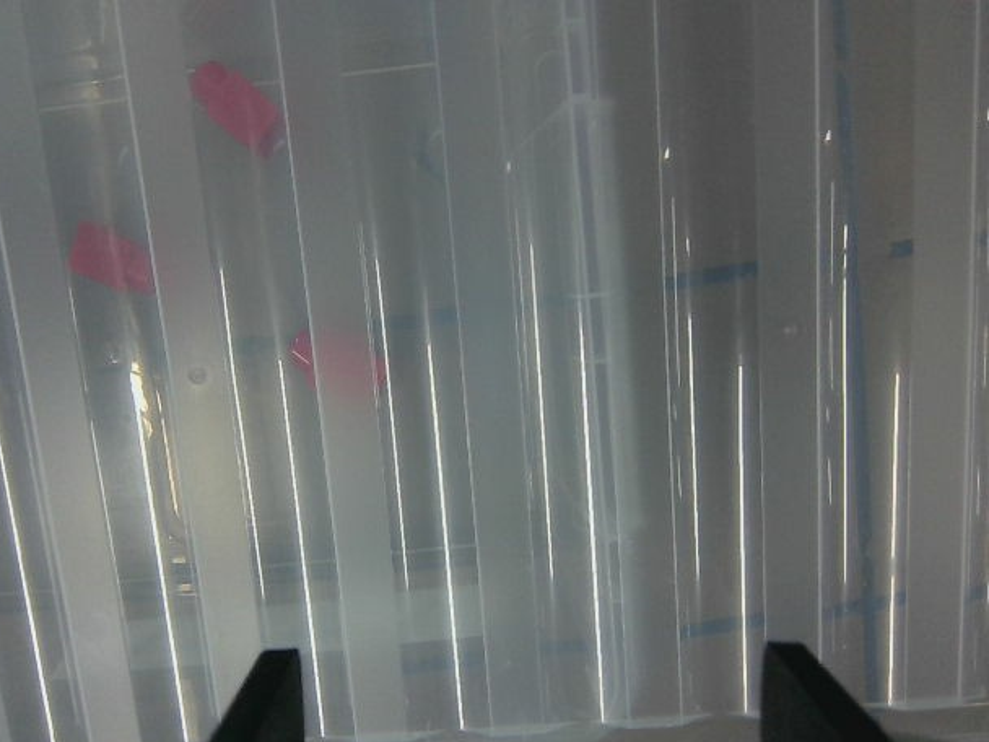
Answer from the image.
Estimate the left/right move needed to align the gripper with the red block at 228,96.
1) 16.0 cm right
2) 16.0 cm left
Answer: 2)
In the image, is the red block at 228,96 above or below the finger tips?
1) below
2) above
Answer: 2)
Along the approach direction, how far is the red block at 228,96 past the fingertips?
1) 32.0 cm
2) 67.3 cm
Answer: 1)
